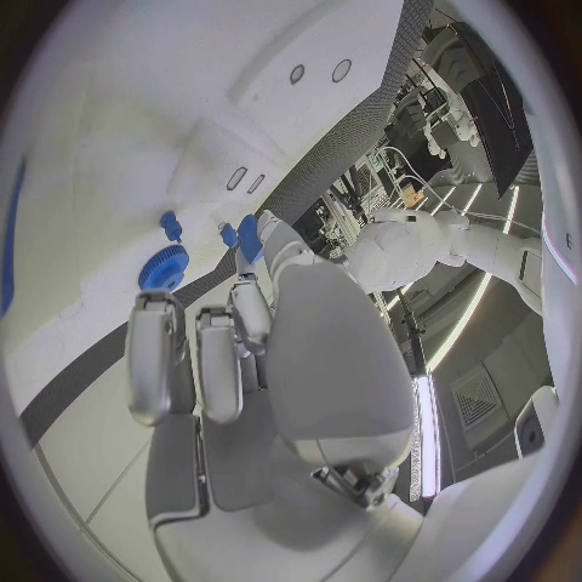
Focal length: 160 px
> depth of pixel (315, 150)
234 mm
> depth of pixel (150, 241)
109 mm
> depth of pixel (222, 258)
303 mm
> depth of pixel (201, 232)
170 mm
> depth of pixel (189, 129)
66 mm
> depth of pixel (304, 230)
1752 mm
